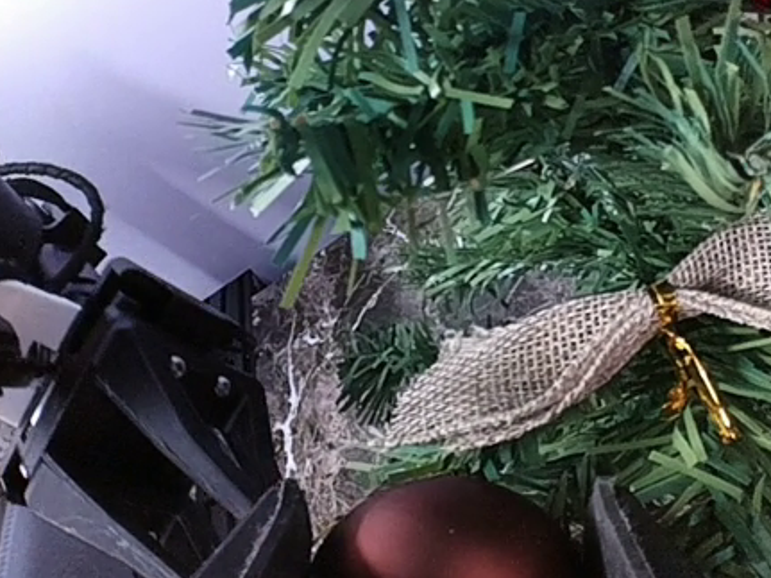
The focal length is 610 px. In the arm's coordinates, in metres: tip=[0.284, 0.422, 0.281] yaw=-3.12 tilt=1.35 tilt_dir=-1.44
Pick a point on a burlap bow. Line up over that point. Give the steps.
Burlap bow: pixel (657, 312)
Spot straight below the gripper: (447, 518)
Error right in the picture ≈ 0.043 m
Error up in the picture ≈ 0.033 m
Picture right, in the arm's axes = (cos(yaw), sin(yaw)) = (cos(-3.12), sin(-3.12)) = (-1.000, -0.022)
Picture up, in the arm's axes = (-sin(yaw), cos(yaw)) = (0.022, -1.000)
Move = error right · picture right + error up · picture up = 0.043 · (-1.000, -0.022) + 0.033 · (0.022, -1.000) = (-0.042, -0.034) m
Goal = tip + move = (0.284, 0.422) + (-0.042, -0.034) = (0.242, 0.388) m
Distance to move = √((-0.042)² + (-0.034)²) = 0.054 m
Lined up before the move (within 0.02 m)? 0.054 ≥ 0.02, so no
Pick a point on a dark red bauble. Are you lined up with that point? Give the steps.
Dark red bauble: pixel (448, 564)
Spot straight below the gripper: (447, 518)
Error right in the picture ≈ 0.007 m
Error up in the picture ≈ -0.013 m
Picture right, in the arm's axes = (cos(yaw), sin(yaw)) = (cos(-3.12), sin(-3.12)) = (-1.000, -0.022)
Picture up, in the arm's axes = (-sin(yaw), cos(yaw)) = (0.022, -1.000)
Move = error right · picture right + error up · picture up = 0.007 · (-1.000, -0.022) + (-0.013) · (0.022, -1.000) = (-0.007, 0.013) m
Goal = tip + move = (0.284, 0.422) + (-0.007, 0.013) = (0.277, 0.435) m
Distance to move = √((-0.007)² + 0.013²) = 0.015 m
Lined up (within 0.02 m)? 0.015 < 0.02, so yes
